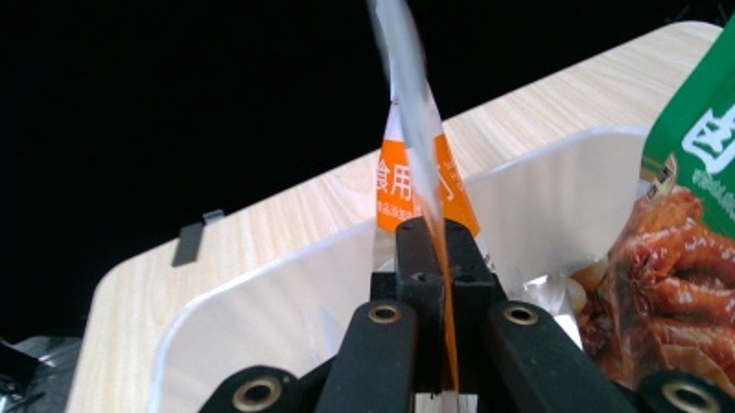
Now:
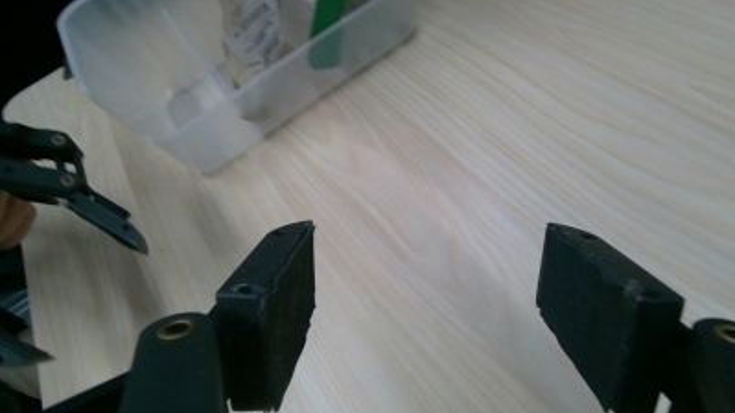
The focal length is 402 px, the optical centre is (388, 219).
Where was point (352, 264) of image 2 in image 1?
out of view
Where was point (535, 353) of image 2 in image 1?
out of view
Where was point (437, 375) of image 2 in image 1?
out of view
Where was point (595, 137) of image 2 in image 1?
out of view
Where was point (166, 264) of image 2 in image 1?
out of view
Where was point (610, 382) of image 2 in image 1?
on the gripper
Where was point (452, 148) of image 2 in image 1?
out of view
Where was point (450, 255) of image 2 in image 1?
out of view
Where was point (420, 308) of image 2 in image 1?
out of view
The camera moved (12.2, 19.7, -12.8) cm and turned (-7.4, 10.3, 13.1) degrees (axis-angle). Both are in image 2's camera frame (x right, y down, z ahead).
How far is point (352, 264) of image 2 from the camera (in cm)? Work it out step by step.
Same point in image 1: out of view, so can't triangulate
Depth by eye ~ 23.6 cm
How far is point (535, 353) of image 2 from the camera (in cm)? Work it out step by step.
Same point in image 1: out of view, so can't triangulate
Depth by eye ~ 18.8 cm
